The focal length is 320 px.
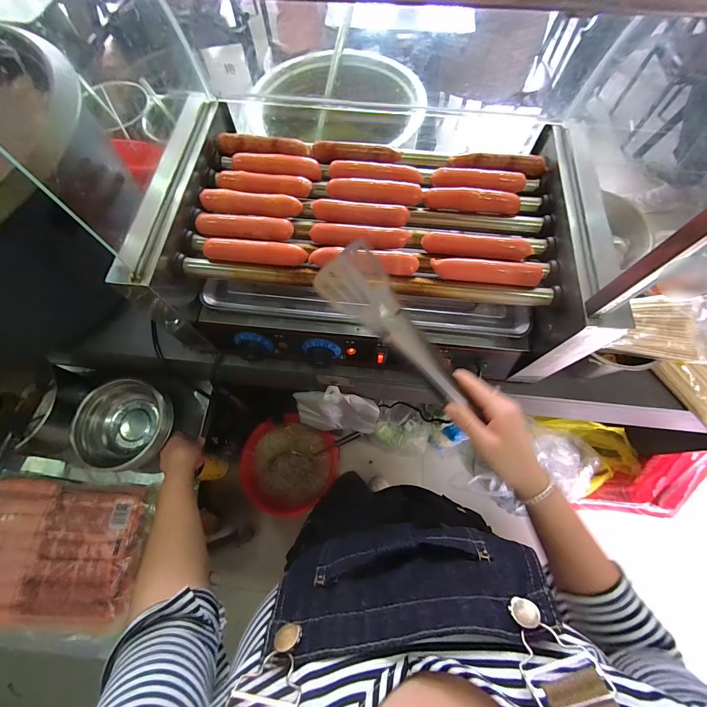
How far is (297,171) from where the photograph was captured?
43.5cm

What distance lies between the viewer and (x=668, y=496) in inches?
31.08

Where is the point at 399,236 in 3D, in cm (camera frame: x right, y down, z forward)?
(5.8, -14.6, 40.0)

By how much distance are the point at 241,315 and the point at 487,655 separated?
0.429 meters

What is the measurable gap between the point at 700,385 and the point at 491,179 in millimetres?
463

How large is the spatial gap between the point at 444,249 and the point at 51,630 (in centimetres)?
80.6

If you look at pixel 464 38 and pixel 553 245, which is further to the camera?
pixel 464 38

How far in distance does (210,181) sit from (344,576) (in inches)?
19.51

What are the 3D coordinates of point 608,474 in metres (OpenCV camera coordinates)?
(0.784, 0.372, 0.983)

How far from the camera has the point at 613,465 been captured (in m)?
1.003

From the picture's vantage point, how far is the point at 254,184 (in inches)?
16.55

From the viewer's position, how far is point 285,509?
1067 millimetres

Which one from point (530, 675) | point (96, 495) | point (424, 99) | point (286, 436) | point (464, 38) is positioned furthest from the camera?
point (464, 38)

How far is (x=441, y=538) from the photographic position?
0.875 ft

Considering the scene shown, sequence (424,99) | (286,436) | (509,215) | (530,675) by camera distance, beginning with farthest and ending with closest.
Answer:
(286,436) → (424,99) → (509,215) → (530,675)

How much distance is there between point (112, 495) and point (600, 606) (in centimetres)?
69.9

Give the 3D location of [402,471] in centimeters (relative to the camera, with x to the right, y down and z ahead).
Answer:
(19.1, 45.9, 123.9)

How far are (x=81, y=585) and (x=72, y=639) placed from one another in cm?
6.6

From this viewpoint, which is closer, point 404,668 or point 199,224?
point 404,668

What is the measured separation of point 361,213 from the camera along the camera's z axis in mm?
409

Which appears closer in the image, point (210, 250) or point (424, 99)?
point (210, 250)

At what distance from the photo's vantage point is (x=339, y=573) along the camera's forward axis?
253 mm

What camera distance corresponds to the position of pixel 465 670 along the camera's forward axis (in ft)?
0.604
